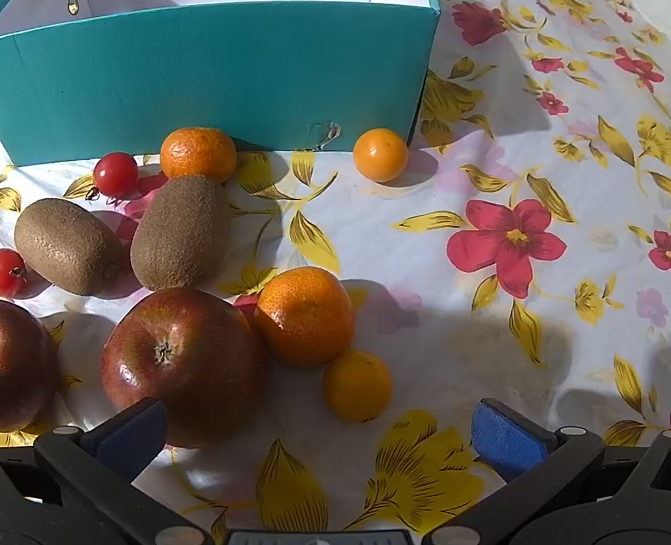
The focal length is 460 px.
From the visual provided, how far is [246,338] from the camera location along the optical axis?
7.12 inches

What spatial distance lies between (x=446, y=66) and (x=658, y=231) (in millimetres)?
216

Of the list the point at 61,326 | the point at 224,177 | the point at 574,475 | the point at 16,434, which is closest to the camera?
the point at 574,475

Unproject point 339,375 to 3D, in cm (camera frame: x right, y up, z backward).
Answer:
(0.2, -4.4, -19.8)

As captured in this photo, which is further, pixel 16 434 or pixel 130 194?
pixel 130 194

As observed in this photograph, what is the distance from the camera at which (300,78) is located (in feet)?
0.788

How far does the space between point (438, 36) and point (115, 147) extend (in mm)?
293

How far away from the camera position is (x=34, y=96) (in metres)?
0.226

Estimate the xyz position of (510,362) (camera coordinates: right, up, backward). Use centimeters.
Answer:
(9.2, -4.6, -23.1)

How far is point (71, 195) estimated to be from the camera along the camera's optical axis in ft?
0.869

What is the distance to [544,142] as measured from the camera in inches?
12.68

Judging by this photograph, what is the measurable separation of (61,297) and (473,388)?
225 millimetres

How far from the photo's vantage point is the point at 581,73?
1.259 feet

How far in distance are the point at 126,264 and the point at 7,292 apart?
75 millimetres

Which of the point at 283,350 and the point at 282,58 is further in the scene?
the point at 282,58

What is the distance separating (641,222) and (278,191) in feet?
0.861

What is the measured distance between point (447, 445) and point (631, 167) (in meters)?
0.282

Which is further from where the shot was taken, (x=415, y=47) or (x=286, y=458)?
(x=415, y=47)

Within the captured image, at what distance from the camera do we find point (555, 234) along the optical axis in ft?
0.911

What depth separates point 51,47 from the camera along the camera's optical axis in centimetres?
19.8

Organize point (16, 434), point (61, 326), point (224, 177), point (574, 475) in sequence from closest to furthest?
point (574, 475) < point (16, 434) < point (61, 326) < point (224, 177)

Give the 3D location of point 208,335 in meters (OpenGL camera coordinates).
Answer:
(-0.047, -0.023, -0.170)

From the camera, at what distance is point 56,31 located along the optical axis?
0.190 metres
